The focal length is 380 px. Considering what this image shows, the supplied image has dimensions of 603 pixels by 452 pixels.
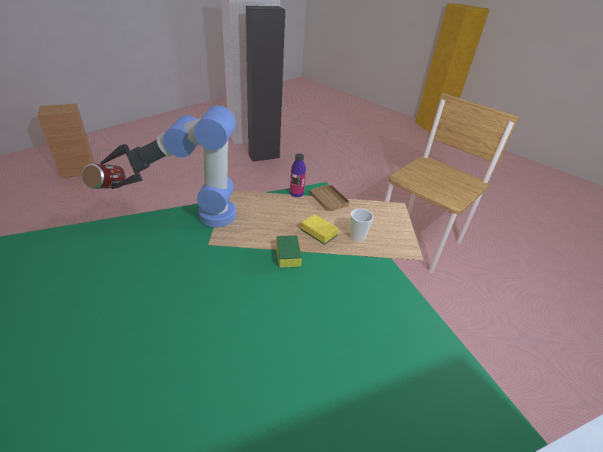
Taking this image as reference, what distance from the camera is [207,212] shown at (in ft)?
3.827

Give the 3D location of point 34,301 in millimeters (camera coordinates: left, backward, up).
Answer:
(644, -904, -183)

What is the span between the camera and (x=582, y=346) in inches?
73.05

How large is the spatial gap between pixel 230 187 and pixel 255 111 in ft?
5.914

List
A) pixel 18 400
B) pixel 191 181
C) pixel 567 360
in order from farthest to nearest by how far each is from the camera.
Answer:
pixel 191 181
pixel 567 360
pixel 18 400

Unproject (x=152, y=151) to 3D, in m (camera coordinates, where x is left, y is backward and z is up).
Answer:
(0.433, -1.090, 0.216)

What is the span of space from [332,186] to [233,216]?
39.9 centimetres

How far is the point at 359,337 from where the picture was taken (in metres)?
0.889

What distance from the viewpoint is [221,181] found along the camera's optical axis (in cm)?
109.6

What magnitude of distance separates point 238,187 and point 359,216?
1.726m

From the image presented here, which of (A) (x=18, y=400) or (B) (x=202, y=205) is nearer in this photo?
(A) (x=18, y=400)

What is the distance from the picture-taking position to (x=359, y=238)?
1.152 metres

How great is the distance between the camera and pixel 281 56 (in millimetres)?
2629

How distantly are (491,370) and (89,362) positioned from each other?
1.649m

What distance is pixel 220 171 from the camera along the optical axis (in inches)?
42.21

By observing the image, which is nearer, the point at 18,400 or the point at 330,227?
the point at 18,400

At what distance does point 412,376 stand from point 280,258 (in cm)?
43.6

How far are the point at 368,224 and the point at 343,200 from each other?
235 mm

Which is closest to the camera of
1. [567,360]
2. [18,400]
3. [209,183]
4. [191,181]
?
[18,400]

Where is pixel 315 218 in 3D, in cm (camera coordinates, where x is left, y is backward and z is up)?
(-4.4, -118.9, 2.5)

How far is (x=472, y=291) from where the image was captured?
2091 mm

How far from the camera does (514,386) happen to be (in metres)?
1.661

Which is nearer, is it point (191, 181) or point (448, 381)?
point (448, 381)
